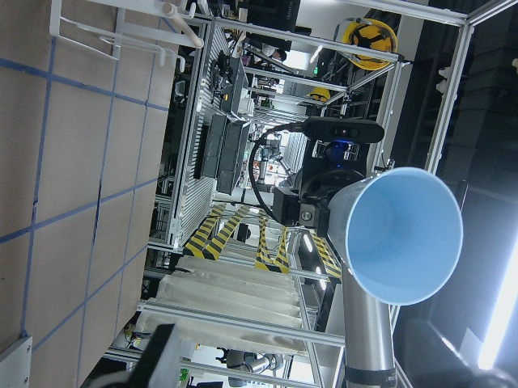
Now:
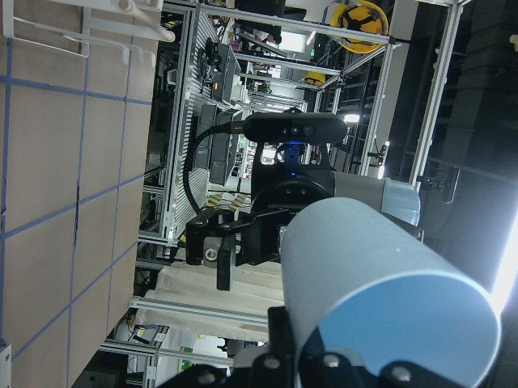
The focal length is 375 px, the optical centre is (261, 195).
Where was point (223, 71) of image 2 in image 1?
[234, 83]
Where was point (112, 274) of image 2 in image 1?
[124, 275]
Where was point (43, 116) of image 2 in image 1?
[76, 114]
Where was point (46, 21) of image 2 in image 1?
[85, 23]
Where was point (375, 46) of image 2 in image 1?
[384, 63]
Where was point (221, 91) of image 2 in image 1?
[230, 103]
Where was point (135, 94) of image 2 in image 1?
[155, 100]
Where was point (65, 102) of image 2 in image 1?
[96, 101]
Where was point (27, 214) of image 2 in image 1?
[56, 208]
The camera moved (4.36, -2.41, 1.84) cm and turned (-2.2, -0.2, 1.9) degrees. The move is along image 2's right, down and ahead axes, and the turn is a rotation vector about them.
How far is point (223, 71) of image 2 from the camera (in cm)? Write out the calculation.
Match in image 1: (234, 83)
Lens distortion: small
With the camera's turn undone = (234, 83) rotated by (2.2, 0.2, -1.9) degrees = (231, 68)
Shift in x = 231 - 223 = 8 px, too small to triangulate
Depth by eye ≈ 235.2 cm
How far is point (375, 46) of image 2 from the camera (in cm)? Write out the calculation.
Match in image 1: (384, 63)
Lens distortion: small
With the camera's turn undone = (384, 63) rotated by (2.2, 0.2, -1.9) degrees = (383, 42)
Shift in x = 383 - 375 = 8 px, too small to triangulate
Depth by eye ≈ 200.1 cm
